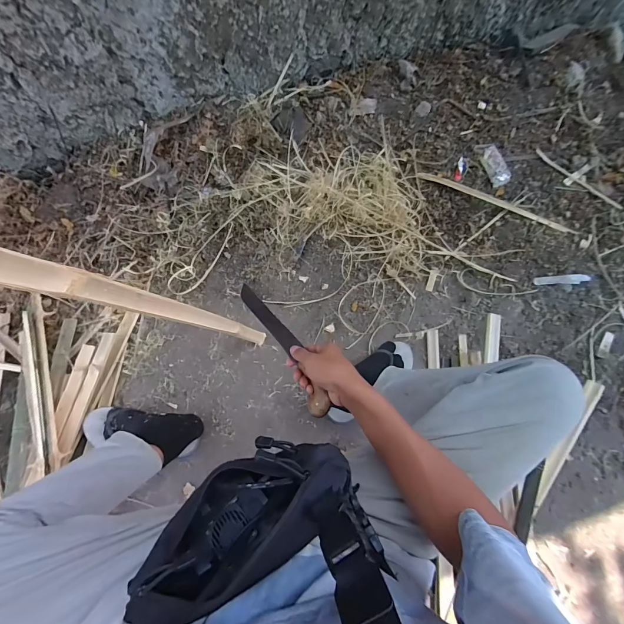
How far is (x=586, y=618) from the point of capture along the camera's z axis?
66.9 centimetres

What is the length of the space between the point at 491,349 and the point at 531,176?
22.07 inches

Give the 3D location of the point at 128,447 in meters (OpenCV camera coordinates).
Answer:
(-0.347, 0.255, 0.623)

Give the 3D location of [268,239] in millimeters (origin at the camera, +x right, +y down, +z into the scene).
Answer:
(-117, -195, 882)

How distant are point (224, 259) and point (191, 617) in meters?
0.741

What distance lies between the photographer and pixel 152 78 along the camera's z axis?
81.5cm

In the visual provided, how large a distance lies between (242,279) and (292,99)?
1.721 feet

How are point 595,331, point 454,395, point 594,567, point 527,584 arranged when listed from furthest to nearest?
point 595,331 > point 594,567 > point 454,395 > point 527,584

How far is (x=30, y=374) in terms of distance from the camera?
744 mm

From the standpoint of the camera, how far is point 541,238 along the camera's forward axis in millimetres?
920

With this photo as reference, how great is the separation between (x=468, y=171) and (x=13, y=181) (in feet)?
4.118

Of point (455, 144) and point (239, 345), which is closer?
point (239, 345)

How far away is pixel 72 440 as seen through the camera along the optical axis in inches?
28.97

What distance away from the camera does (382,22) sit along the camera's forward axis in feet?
2.860

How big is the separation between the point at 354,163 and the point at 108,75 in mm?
628

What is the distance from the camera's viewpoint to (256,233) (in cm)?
88.0

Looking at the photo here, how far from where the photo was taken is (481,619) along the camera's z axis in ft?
0.854

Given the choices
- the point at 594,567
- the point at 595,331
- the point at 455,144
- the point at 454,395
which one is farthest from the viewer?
the point at 455,144

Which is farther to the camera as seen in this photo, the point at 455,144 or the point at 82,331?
the point at 455,144

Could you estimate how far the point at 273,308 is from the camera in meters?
0.883

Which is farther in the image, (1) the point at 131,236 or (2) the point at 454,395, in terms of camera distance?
(1) the point at 131,236

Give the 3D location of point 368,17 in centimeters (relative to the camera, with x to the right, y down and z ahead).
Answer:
(14.5, -76.1, 85.1)

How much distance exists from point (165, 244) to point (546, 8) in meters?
1.315
